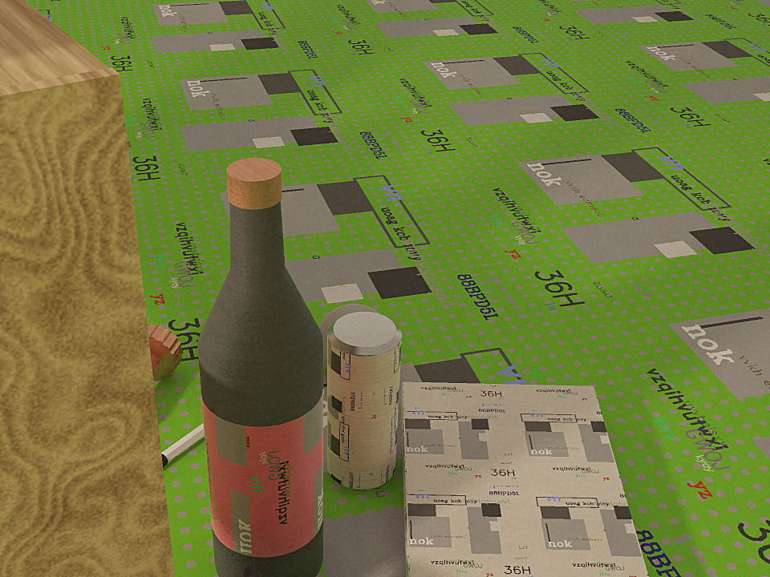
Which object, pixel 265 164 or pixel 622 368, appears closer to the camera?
pixel 265 164

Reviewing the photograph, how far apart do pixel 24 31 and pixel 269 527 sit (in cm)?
34.4

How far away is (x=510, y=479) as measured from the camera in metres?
0.76

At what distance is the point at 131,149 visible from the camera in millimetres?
1295

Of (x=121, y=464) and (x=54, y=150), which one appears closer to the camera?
(x=54, y=150)

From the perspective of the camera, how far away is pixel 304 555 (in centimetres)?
68.9

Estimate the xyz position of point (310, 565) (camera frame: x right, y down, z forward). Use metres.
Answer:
(-0.051, 0.188, 0.699)

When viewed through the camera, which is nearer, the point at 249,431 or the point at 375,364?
the point at 249,431

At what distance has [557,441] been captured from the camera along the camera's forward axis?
80.1cm

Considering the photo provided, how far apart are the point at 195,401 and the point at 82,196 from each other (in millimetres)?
457

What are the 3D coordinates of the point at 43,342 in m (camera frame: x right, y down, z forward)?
(-0.152, 0.024, 0.459)

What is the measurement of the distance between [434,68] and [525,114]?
8.25 inches

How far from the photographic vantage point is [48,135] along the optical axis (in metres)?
0.42

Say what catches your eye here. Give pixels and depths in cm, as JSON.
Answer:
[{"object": "can", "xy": [362, 399], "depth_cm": 73.5}]

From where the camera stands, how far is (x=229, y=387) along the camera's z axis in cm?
60.4

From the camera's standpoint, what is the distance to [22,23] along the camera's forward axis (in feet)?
1.55

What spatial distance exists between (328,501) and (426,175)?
0.58 metres

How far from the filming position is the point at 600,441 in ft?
2.63
